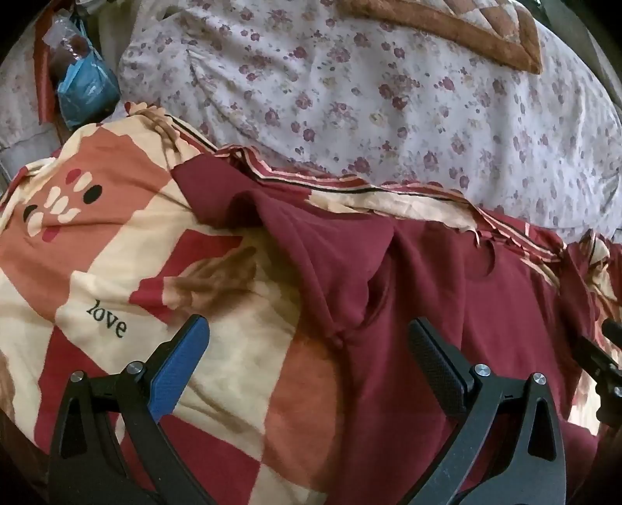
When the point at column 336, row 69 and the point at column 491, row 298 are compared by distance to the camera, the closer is the point at column 491, row 298.
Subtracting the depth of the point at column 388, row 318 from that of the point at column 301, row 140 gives sixteen centimetres.
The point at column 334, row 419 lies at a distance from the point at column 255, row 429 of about six centimetres.
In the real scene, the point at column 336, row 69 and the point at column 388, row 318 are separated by thirty-eight centimetres, point to point.
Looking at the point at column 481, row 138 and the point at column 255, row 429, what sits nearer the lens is the point at column 255, row 429.
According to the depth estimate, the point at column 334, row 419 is fourteen centimetres from the camera.
